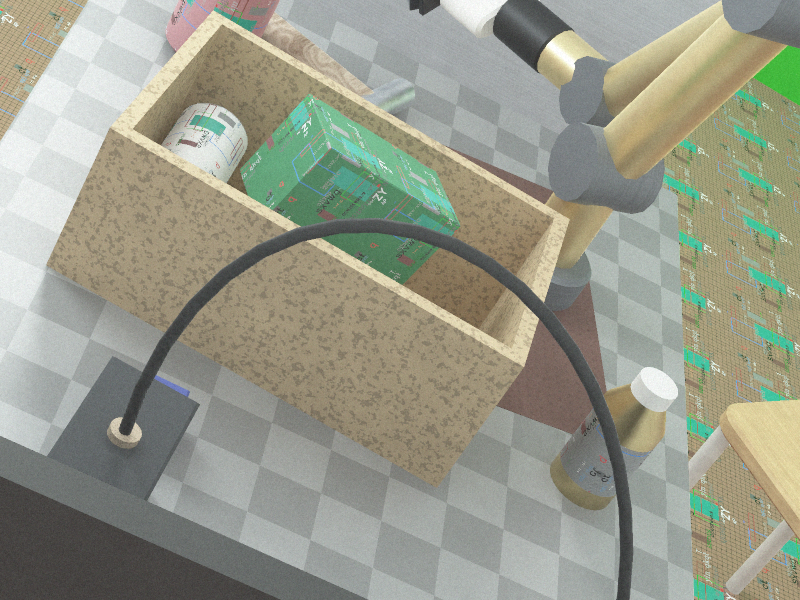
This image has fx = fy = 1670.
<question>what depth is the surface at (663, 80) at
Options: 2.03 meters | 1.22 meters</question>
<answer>1.22 meters</answer>
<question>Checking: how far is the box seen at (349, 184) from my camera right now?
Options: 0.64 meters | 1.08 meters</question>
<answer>1.08 meters</answer>
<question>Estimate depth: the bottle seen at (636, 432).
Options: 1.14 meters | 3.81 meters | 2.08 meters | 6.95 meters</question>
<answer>1.14 meters</answer>
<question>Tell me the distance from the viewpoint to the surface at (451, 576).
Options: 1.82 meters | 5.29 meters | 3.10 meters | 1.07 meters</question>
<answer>1.07 meters</answer>
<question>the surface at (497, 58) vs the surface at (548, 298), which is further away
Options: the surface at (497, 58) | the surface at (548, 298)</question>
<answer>the surface at (497, 58)</answer>
